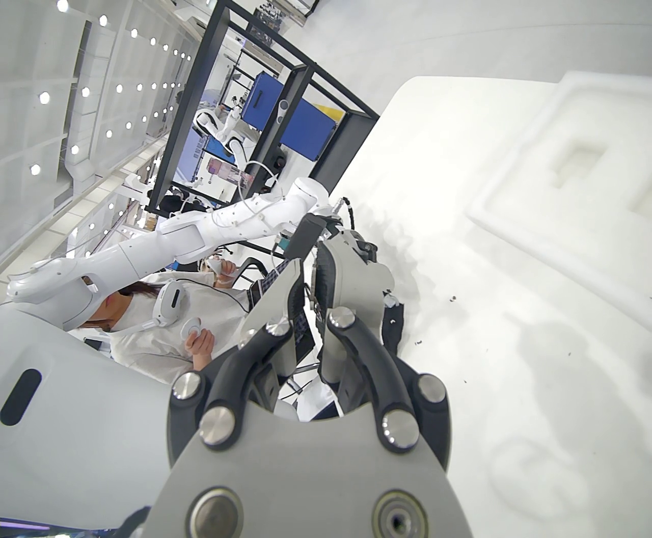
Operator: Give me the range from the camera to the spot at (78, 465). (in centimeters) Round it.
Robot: 24 centimeters.
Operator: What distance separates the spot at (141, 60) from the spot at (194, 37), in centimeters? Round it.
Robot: 141 centimeters.
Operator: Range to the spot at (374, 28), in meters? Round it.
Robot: 2.30 meters.
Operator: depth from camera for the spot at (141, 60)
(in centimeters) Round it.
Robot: 473 centimeters.
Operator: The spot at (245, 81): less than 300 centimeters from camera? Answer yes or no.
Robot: No.
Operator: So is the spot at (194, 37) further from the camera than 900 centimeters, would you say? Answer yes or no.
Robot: No.
